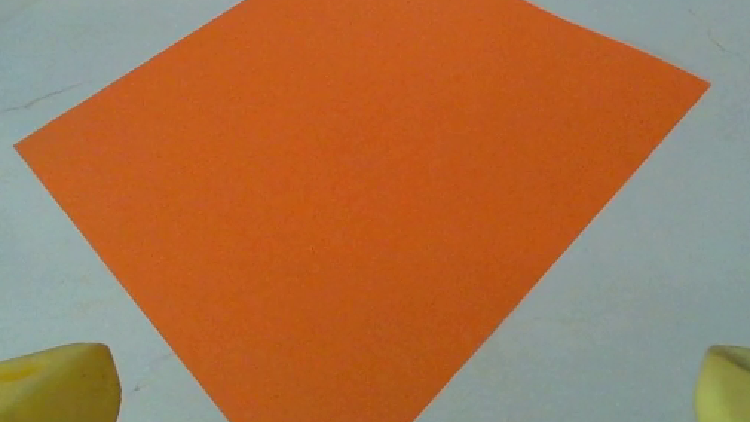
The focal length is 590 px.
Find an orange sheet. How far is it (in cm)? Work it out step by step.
Location: (327, 190)
Edges: (164, 337), (563, 21)
Apparent size = √((563 - 164)² + (337 - 21)²) = 509 px
Physical size ≈ 19.2 cm
Depth = focal length × physical size / apparent size = 590 × 19.2 / 509 = 22.3 cm
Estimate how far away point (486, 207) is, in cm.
19.2
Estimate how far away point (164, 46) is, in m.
0.266
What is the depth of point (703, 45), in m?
0.226
